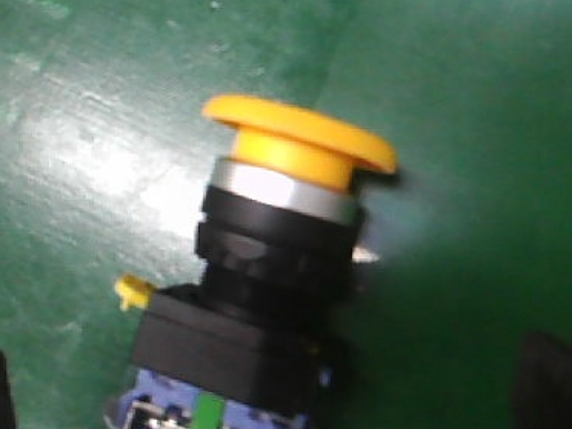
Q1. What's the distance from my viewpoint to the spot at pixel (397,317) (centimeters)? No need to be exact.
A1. 16 cm.

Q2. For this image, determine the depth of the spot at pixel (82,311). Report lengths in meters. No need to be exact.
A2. 0.17 m, roughly.

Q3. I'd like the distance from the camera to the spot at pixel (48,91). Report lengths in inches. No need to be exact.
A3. That's 7 in.

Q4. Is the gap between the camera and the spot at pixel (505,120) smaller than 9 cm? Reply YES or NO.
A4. NO

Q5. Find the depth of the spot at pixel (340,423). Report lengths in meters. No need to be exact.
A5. 0.16 m.

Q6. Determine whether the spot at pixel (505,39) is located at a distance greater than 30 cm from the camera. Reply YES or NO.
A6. NO

